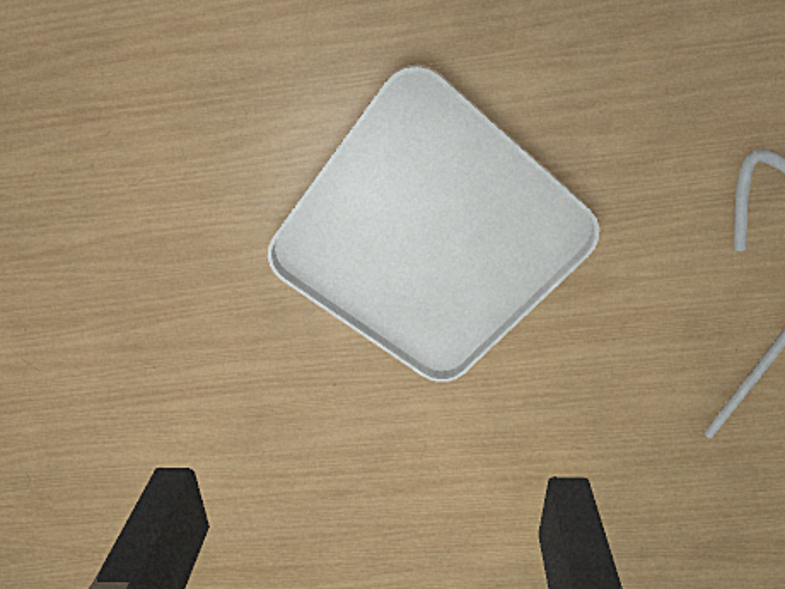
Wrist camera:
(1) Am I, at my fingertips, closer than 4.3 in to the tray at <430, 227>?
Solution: no
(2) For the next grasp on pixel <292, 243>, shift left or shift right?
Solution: left
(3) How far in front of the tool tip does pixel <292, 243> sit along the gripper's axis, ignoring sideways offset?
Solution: 245 mm
